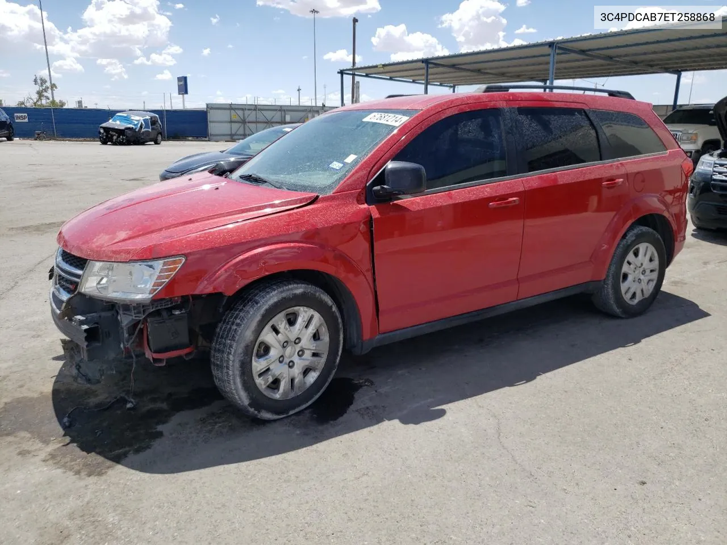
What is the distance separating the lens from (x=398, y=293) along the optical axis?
3.48m

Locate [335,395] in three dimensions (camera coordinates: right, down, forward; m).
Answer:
(-0.17, 0.76, 3.49)

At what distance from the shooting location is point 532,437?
304cm

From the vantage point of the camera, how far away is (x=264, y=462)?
111 inches

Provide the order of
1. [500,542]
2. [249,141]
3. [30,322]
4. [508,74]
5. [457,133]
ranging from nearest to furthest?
[500,542]
[457,133]
[30,322]
[249,141]
[508,74]

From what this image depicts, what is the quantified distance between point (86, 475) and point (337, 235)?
5.69ft

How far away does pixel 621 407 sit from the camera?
335cm

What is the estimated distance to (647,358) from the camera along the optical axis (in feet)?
13.2

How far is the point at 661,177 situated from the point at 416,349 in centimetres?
254

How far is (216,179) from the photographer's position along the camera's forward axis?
13.2 ft

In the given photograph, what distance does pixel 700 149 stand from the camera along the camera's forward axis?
14406mm

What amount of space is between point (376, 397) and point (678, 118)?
1544 centimetres

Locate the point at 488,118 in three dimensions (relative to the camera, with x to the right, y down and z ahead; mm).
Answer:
(852, -1045, 3830)

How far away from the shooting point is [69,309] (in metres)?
2.95

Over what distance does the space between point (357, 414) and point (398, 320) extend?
0.64 metres

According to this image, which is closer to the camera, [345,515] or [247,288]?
[345,515]

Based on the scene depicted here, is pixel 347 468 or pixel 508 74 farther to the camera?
pixel 508 74

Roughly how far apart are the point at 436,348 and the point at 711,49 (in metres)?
14.7

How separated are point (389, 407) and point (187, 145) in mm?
34252

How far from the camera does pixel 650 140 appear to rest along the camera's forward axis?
4.75 meters

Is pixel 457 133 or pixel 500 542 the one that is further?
pixel 457 133

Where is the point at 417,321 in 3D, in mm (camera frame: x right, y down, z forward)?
(346, 317, 3635)

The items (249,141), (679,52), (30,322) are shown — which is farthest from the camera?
(679,52)
